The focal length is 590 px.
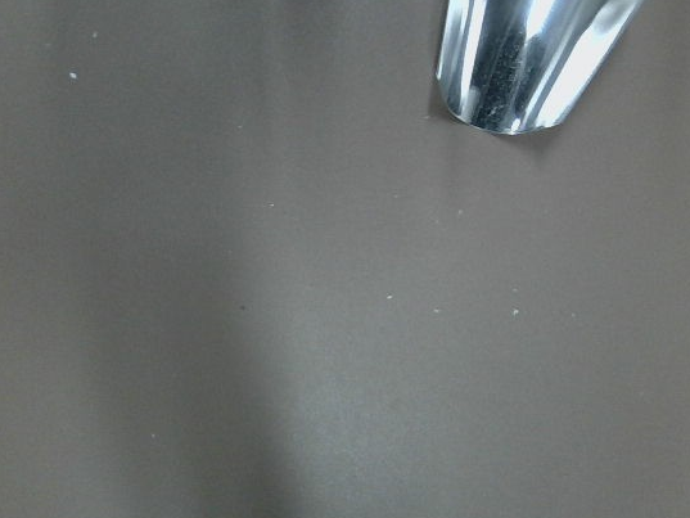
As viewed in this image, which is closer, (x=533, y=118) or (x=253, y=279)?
(x=533, y=118)

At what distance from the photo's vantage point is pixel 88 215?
316 millimetres

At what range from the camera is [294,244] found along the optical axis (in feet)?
1.05

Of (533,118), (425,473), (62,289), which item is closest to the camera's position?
(533,118)

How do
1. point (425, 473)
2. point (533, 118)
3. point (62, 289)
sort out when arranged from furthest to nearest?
point (425, 473) → point (62, 289) → point (533, 118)

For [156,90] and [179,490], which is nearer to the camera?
[156,90]

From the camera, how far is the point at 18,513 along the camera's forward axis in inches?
13.36

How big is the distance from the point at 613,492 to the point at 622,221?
0.16 m

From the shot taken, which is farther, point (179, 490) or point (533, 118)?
point (179, 490)

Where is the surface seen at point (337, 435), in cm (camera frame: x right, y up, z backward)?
(-0.4, -9.9, -33.8)

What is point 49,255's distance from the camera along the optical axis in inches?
12.55

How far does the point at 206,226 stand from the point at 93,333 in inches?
3.30

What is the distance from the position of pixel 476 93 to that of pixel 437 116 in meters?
0.03

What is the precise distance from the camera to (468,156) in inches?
12.43

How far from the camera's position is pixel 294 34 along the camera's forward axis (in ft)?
1.00

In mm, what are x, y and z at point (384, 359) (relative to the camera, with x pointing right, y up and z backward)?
(22, -56, -332)

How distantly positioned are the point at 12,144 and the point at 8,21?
0.202 ft

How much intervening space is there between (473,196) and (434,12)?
0.323ft

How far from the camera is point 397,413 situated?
0.34 m

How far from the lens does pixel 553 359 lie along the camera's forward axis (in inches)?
13.14

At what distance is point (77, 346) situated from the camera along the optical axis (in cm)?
32.6

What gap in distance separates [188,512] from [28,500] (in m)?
0.09

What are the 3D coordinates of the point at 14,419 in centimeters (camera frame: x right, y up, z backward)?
(-17.9, -8.7, -33.1)
